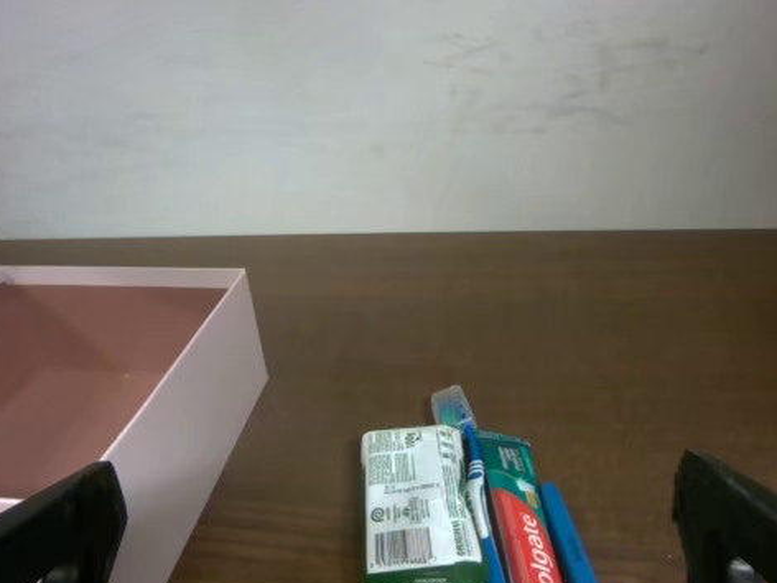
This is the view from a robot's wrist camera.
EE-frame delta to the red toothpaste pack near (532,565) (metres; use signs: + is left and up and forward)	[-0.069, -0.141, 0.097]
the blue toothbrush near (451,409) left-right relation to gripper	right
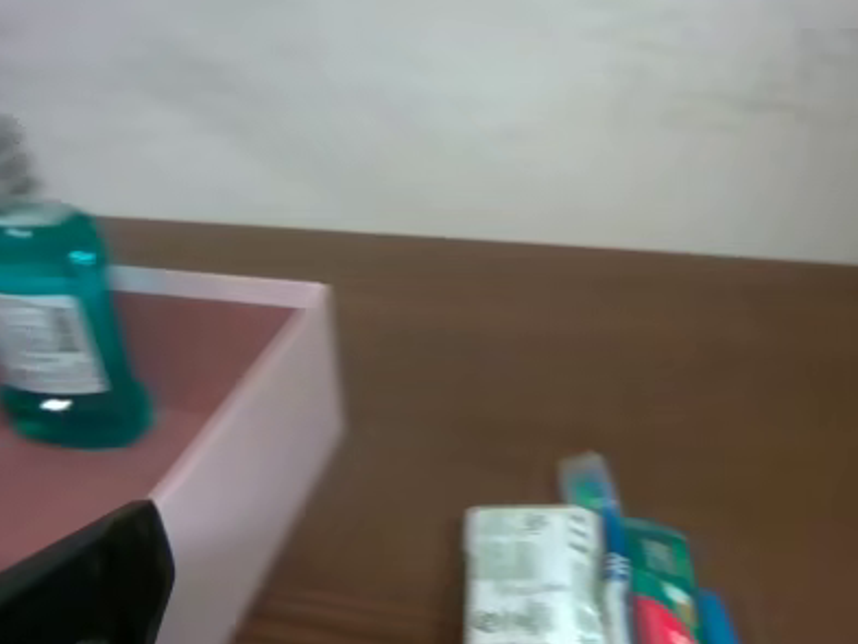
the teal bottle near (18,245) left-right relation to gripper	left
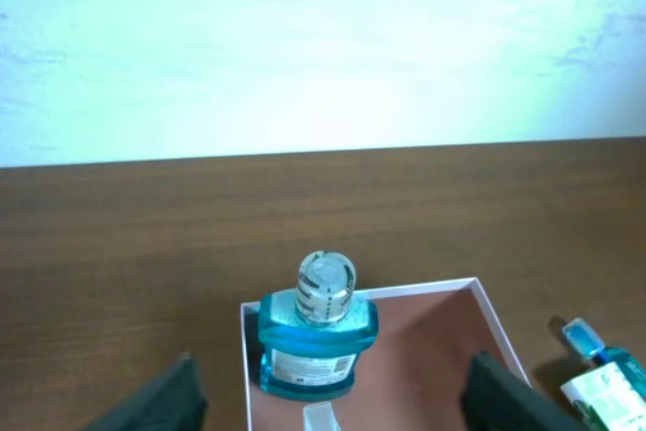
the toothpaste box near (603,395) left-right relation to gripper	right
